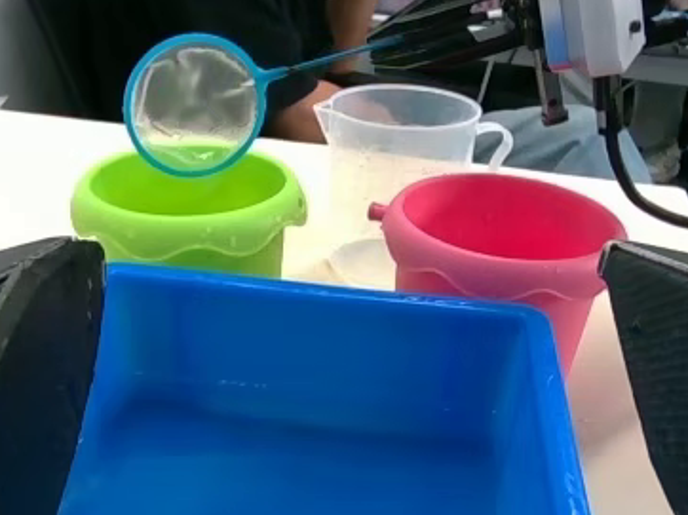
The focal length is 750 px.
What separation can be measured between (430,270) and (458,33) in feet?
0.390

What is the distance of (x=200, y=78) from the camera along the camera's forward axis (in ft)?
1.302

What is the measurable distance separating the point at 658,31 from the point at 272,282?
21.5 centimetres

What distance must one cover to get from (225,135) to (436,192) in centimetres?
11.8

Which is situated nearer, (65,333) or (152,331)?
(65,333)

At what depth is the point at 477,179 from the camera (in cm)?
40.1

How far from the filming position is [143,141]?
39.3 centimetres

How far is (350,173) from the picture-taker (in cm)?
47.1

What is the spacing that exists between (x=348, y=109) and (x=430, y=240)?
0.581 feet

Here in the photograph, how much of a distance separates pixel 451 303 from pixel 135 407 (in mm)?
153

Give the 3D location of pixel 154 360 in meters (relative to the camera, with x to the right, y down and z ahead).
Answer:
(-0.089, 0.048, 0.345)

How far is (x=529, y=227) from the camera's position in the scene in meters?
0.413

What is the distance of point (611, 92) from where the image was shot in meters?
0.344

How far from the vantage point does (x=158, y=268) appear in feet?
1.125

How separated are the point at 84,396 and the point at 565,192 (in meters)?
0.342

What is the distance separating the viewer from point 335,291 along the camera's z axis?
1.082ft

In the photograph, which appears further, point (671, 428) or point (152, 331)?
point (152, 331)

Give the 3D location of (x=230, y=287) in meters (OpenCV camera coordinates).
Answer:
(-0.052, 0.013, 0.336)

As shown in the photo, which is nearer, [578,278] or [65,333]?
[65,333]

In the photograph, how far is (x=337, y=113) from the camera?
0.464 meters

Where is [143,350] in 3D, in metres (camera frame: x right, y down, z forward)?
(-0.093, 0.043, 0.341)
